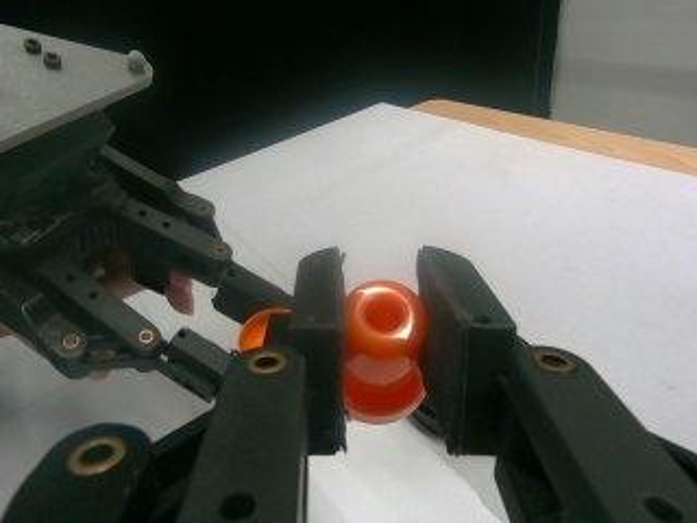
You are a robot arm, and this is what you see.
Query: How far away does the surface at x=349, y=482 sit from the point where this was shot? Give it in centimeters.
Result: The camera is 20.7 cm from the surface at x=349, y=482.
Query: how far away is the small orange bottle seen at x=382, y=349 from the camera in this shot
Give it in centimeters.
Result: Somewhere near 9.1 cm.
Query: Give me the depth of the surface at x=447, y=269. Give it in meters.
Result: 0.087 m from the camera.
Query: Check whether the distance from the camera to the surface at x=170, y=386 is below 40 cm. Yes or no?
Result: Yes.
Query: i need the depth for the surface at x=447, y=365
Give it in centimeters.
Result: It's roughly 7.8 cm from the lens.
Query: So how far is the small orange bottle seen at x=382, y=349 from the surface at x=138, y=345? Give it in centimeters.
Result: It comes to 9.7 cm.
